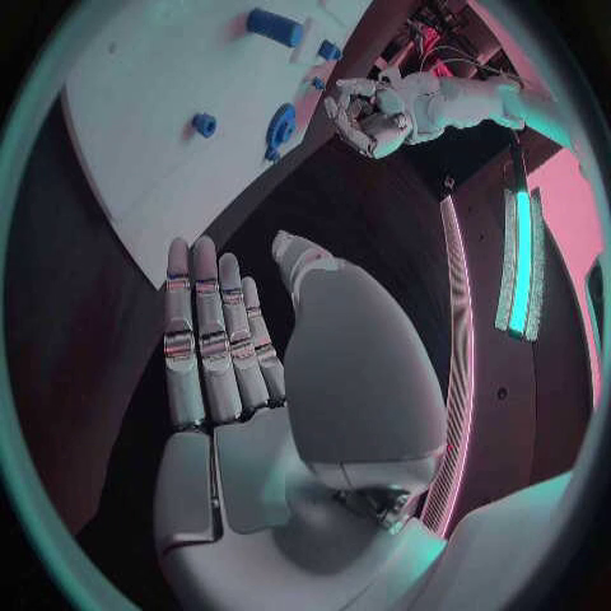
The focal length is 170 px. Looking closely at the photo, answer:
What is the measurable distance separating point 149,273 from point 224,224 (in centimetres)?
16.5

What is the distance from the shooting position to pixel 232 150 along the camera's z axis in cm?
15.9

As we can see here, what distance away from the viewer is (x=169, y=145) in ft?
0.267

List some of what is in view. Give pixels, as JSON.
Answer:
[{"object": "dark counter", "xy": [77, 307]}]

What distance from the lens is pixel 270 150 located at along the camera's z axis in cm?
22.6

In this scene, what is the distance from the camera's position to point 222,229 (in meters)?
0.277

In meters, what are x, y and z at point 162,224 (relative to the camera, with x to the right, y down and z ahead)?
(-0.131, -0.061, 0.123)

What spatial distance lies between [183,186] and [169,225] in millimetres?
35

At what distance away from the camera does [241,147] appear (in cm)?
16.9

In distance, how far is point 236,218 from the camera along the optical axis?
0.304 meters

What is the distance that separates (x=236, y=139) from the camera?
0.496 feet

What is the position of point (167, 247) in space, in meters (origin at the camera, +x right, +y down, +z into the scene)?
(-0.147, -0.050, 0.151)

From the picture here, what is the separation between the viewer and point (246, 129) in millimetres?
154

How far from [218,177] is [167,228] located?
0.255ft
